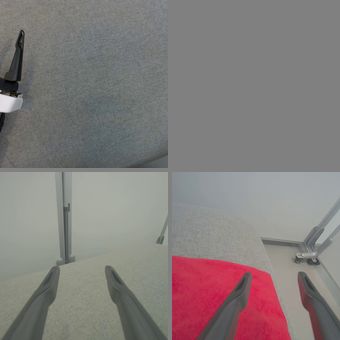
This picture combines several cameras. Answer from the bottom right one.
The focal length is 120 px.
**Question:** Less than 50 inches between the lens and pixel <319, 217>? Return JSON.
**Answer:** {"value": true}

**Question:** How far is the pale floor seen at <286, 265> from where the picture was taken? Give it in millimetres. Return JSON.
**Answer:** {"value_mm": 751}

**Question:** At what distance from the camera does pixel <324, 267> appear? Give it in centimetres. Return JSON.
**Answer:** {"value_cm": 72.3}

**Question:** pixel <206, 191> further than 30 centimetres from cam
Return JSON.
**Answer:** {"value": true}

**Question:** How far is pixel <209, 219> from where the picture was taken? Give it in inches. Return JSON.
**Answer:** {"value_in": 10.6}

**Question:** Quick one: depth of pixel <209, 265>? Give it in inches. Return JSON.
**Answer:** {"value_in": 6.9}

